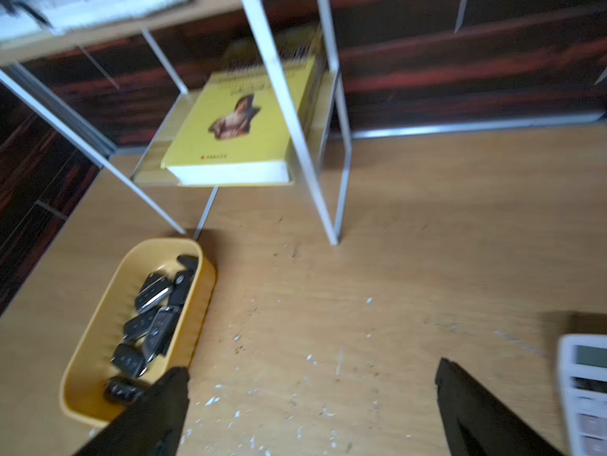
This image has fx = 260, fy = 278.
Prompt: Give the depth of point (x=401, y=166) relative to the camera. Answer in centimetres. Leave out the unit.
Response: 48.6

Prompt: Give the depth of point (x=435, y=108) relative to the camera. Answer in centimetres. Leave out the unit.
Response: 49.2

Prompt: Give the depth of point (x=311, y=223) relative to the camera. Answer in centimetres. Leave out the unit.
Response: 47.5

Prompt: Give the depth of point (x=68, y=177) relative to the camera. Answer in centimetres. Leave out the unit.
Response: 73.5

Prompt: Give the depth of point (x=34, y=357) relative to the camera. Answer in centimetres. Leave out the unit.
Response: 49.7

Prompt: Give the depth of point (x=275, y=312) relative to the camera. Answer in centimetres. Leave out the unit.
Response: 41.0

